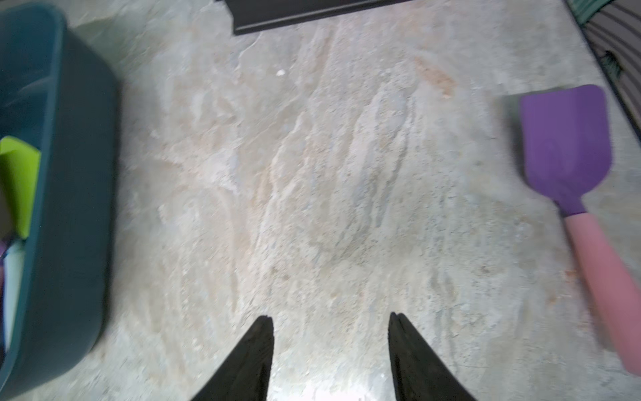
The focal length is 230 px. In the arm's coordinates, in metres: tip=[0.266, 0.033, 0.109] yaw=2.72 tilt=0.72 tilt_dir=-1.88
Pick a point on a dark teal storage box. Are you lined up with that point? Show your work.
Dark teal storage box: pixel (61, 256)
Going straight down, the gripper lands at: (337, 293)
Gap right in the image ~ -0.220 m
Gap up in the image ~ 0.028 m
Image right, in the arm's axes = (cos(yaw), sin(yaw)) = (cos(2.72), sin(2.72)) = (-0.912, 0.409)
Image up, in the arm's axes = (-sin(yaw), cos(yaw)) = (-0.409, -0.912)
Move = gap right * image right + gap up * image up = -0.220 * (-0.912, 0.409) + 0.028 * (-0.409, -0.912) = (0.189, -0.116) m
Goal = tip + move = (0.266, 0.033) + (0.189, -0.116) = (0.455, -0.083) m
Distance to move = sqrt(0.189**2 + (-0.116)**2) = 0.222 m
Lined up (within 0.02 m)? 0.222 >= 0.02, so no
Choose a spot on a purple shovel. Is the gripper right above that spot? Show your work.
Purple shovel: pixel (564, 117)
Going straight down, the gripper lands at: (337, 293)
Gap right in the image ~ 0.198 m
Gap up in the image ~ 0.139 m
Image right, in the arm's axes = (cos(yaw), sin(yaw)) = (cos(2.72), sin(2.72)) = (-0.912, 0.409)
Image up, in the arm's axes = (-sin(yaw), cos(yaw)) = (-0.409, -0.912)
Move = gap right * image right + gap up * image up = 0.198 * (-0.912, 0.409) + 0.139 * (-0.409, -0.912) = (-0.237, -0.046) m
Goal = tip + move = (0.266, 0.033) + (-0.237, -0.046) = (0.029, -0.013) m
Distance to move = sqrt((-0.237)**2 + (-0.046)**2) = 0.241 m
Lined up (within 0.02 m)? 0.241 >= 0.02, so no
